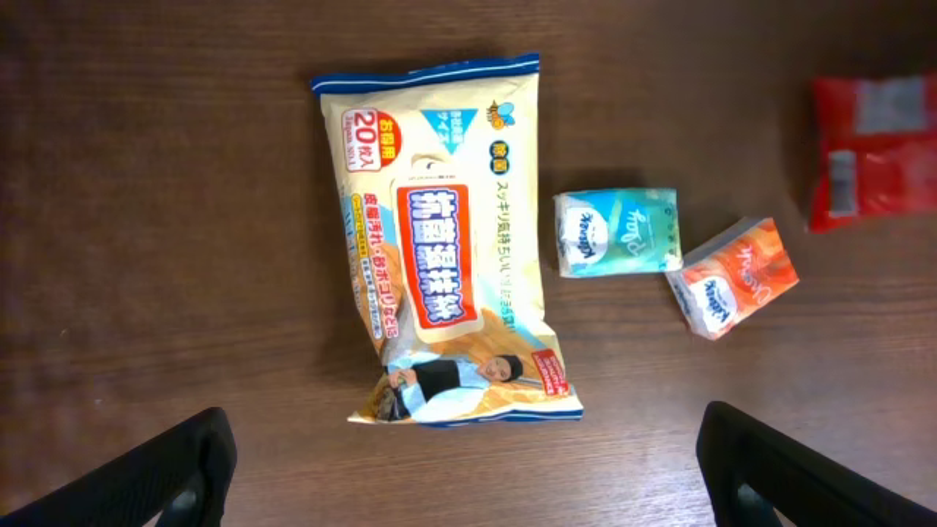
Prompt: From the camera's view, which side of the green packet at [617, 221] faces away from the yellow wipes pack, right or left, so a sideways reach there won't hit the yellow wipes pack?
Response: right

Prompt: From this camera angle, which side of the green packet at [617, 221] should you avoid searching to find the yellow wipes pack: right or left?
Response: right

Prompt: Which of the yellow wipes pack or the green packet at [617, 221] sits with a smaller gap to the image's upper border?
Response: the yellow wipes pack

